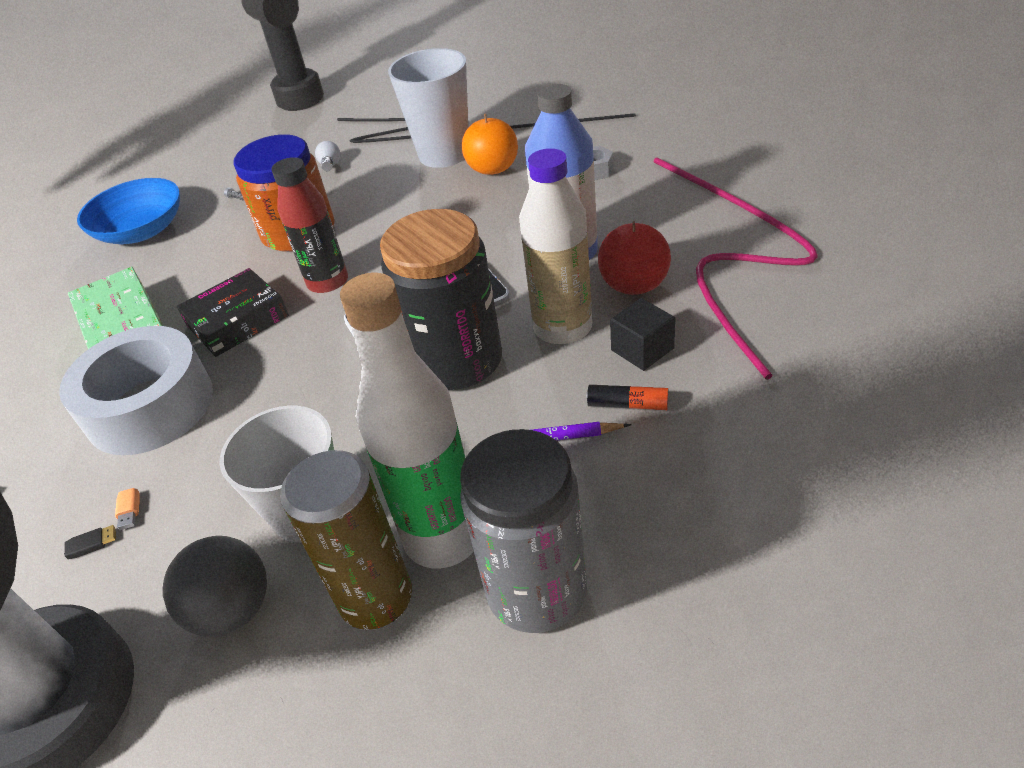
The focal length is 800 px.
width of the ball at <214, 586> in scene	6.4 centimetres
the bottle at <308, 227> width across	4.3 centimetres
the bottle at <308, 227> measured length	13.7 centimetres
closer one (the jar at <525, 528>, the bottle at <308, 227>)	the jar
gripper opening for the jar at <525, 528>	6.6 centimetres
